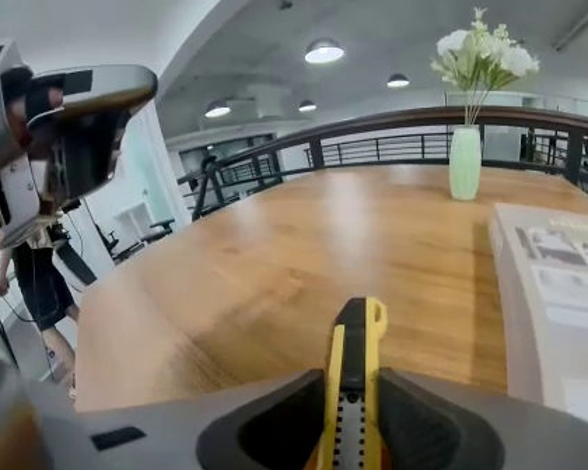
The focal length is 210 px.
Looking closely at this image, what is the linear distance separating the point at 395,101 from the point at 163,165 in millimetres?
6625

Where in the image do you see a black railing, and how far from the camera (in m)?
[361,143], 7.300 m

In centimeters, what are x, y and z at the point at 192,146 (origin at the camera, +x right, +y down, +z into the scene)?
(-263.6, -228.0, 535.2)

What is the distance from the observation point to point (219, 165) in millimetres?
1935

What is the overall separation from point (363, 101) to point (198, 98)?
4.80m

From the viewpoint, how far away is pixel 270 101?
18.112 ft

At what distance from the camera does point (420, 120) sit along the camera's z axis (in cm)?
79.3

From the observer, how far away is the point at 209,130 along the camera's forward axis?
5320 mm

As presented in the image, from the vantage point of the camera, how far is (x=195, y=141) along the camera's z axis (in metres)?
5.32

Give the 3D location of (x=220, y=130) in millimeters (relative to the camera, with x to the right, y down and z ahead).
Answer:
(-2005, -2755, 5559)

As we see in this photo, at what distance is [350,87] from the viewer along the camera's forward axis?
5903mm

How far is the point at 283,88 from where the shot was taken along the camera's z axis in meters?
5.62

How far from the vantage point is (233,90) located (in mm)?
4999

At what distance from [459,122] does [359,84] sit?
6.62 meters
